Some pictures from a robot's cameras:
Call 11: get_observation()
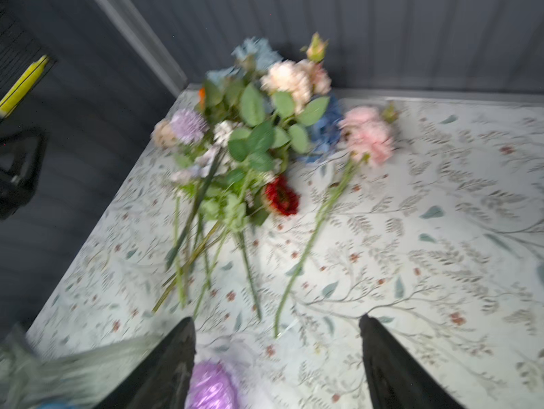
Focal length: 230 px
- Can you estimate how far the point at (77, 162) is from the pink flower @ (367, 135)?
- 692 millimeters.
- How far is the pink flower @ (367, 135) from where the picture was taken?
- 346 millimeters.
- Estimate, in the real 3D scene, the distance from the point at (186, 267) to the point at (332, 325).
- 278 millimeters.
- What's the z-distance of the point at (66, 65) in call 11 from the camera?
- 540 millimeters.
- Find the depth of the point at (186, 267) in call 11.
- 444 millimeters.
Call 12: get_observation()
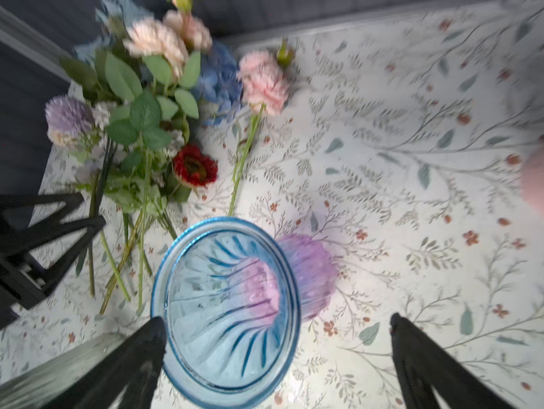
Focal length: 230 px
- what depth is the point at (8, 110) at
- 577 millimeters.
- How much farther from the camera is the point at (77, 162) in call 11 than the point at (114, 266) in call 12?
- 164 millimeters.
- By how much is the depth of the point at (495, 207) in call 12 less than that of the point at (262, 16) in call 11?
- 186 millimeters.
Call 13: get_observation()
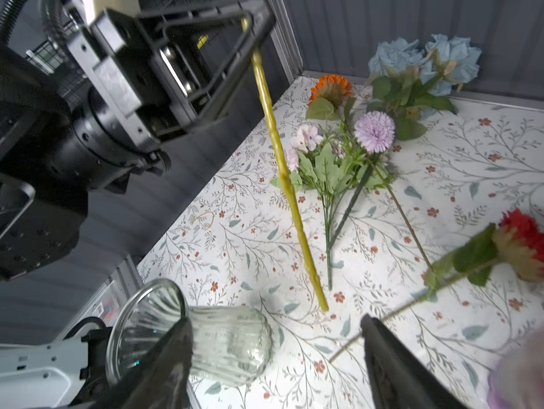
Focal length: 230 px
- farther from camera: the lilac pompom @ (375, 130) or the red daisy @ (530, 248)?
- The lilac pompom.
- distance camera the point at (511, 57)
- 376 millimeters.
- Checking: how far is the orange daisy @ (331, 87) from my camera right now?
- 526 millimeters.
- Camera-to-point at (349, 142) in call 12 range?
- 348 millimeters.
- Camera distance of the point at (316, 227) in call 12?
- 343 millimeters.
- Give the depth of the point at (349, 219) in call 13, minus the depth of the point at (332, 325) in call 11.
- 95 millimeters.
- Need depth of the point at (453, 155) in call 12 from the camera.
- 296 millimeters.
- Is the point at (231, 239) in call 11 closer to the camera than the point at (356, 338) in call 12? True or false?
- False.
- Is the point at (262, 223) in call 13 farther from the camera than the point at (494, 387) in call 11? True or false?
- True.
